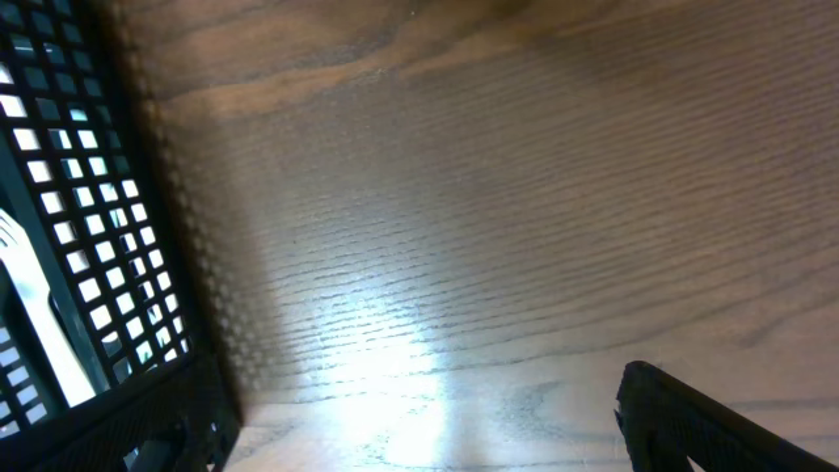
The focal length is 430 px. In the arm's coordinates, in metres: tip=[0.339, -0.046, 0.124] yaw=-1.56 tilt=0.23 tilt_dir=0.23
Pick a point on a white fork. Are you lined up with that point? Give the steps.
White fork: at (71, 371)
Where the gripper would land: (429, 248)
Gap right in the image ≈ -0.212 m
Gap up in the image ≈ -0.078 m
Image right, in the arm's axes = (cos(yaw), sin(yaw)) = (cos(-1.56), sin(-1.56)) = (0.011, -1.000)
Image up, in the arm's axes = (-sin(yaw), cos(yaw)) = (1.000, 0.011)
Move = gap right × image right + gap up × image up = -0.212 × (0.011, -1.000) + (-0.078) × (1.000, 0.011) = (-0.080, 0.211) m
Target = tip + move = (0.339, -0.046) + (-0.080, 0.211) = (0.259, 0.165) m
Length of the move = √((-0.080)² + 0.211²) = 0.226 m
Lined up (within 0.02 m)? 0.226 ≥ 0.02, so no
